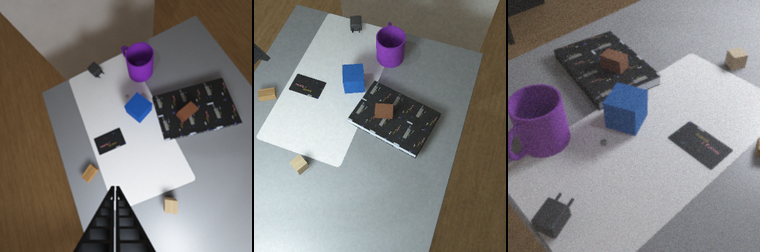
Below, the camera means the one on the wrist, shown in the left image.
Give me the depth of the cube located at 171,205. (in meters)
0.365 meters

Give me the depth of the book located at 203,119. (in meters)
0.409 meters

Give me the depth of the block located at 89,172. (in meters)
0.417 meters

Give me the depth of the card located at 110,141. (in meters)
0.446 meters

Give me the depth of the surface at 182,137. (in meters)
0.425 meters

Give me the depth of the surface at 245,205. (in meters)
0.372 meters

